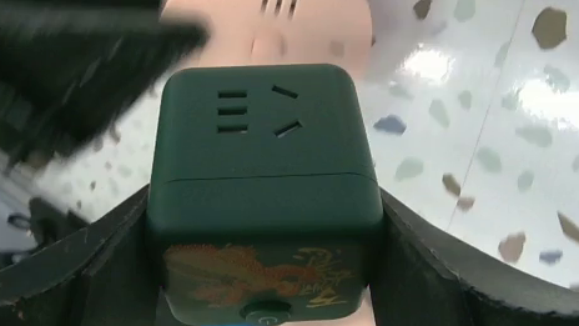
The dark green cube @ <265, 209> measures 2.1in across.
